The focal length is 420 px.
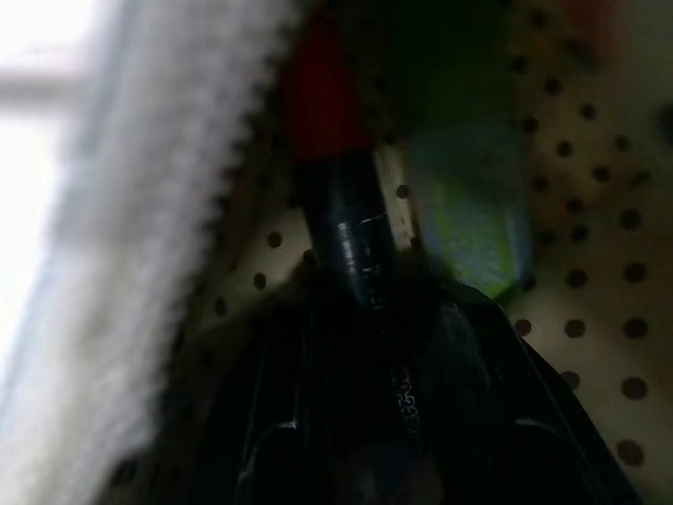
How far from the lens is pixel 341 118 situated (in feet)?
0.277

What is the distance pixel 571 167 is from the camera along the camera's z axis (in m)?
0.093

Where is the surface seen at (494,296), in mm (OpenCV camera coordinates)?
(37, 10, 94)

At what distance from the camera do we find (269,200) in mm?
97

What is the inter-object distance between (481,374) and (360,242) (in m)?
0.036

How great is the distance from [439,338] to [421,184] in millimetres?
36

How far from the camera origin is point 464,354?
0.068m

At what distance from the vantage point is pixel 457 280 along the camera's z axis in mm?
93

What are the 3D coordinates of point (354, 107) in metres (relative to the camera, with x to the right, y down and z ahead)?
(0.005, -0.030, 0.086)

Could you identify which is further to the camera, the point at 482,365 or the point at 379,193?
the point at 379,193

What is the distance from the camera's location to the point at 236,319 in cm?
10.0

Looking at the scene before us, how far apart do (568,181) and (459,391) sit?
5.7 cm

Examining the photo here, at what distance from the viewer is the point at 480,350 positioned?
0.214ft

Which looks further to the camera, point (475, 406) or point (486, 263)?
point (486, 263)

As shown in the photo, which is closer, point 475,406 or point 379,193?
point 475,406

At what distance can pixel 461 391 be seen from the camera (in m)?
0.068

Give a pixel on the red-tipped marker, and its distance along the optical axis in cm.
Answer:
(337, 211), 8.7 cm

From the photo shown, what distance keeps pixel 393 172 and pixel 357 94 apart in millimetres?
19
